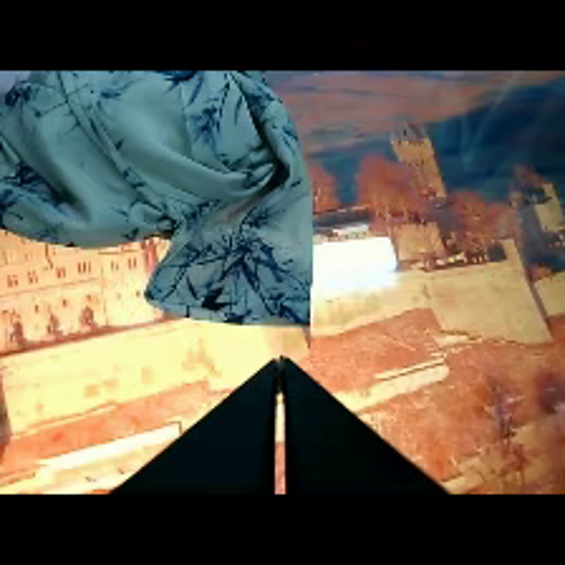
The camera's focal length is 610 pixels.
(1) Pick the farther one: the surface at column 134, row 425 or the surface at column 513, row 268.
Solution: the surface at column 513, row 268
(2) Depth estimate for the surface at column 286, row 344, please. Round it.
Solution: 56 cm
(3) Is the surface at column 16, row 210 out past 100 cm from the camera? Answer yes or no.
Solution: no
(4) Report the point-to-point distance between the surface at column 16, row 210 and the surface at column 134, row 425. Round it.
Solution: 22 cm
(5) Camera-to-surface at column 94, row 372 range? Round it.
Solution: 52 cm
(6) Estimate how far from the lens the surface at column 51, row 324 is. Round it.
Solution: 52 cm
